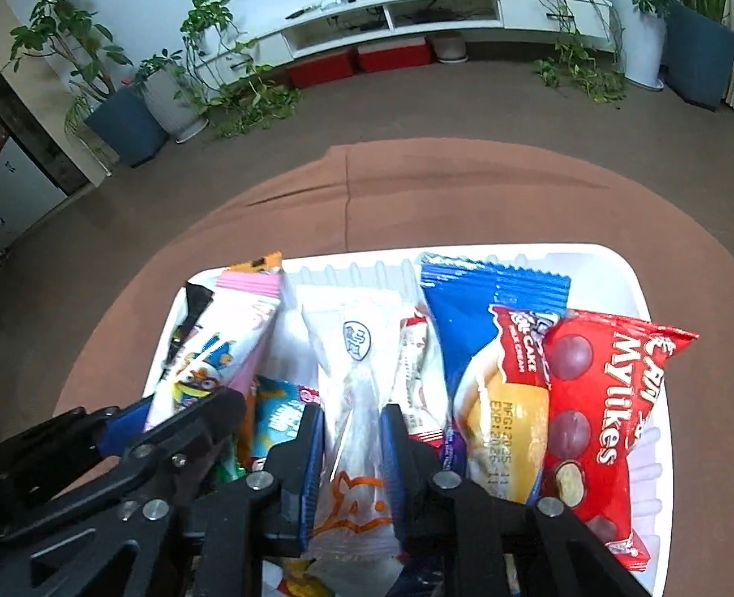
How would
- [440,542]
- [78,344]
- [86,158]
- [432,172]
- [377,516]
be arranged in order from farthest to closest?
[86,158], [78,344], [432,172], [377,516], [440,542]

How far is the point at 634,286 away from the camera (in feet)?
0.444

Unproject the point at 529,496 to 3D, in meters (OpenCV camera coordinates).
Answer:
(0.056, 0.065, 0.094)

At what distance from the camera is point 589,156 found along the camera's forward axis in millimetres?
951

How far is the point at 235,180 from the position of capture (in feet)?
4.574

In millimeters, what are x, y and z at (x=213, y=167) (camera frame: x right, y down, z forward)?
(-765, -679, 1544)

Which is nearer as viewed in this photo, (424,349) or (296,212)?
(424,349)

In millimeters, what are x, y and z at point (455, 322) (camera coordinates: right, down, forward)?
(35, 9, 134)

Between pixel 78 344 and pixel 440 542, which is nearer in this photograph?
pixel 440 542

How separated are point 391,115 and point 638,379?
58.36 inches

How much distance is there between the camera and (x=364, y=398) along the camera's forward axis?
0.119 metres

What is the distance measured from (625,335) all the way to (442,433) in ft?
0.269

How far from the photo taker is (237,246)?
0.893 feet

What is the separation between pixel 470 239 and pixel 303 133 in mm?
1458

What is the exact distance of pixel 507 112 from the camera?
1174mm

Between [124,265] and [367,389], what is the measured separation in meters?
1.710

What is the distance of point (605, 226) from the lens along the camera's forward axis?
19.7 centimetres

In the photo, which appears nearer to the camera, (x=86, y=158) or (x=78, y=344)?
(x=78, y=344)

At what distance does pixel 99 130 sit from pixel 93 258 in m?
1.022

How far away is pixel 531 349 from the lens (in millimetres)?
115

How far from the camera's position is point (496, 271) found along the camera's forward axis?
13.6 cm

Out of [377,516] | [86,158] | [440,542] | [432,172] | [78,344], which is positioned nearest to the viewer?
[440,542]

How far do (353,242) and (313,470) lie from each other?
0.586 ft
